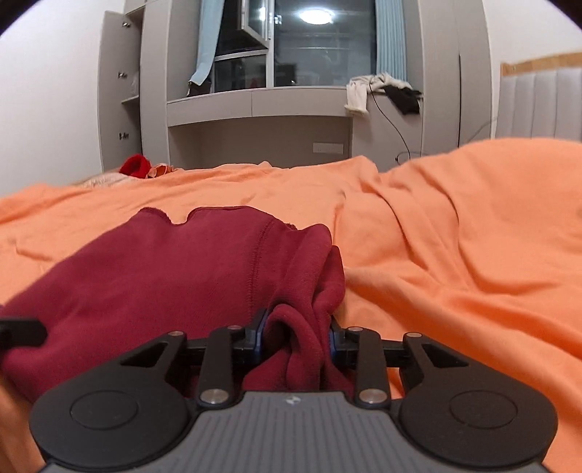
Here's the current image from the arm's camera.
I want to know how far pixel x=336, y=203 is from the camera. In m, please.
0.4 metres
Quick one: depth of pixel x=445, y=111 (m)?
1.4 metres
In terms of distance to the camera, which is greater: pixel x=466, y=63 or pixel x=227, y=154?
Pixel x=227, y=154
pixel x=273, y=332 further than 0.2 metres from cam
Nope
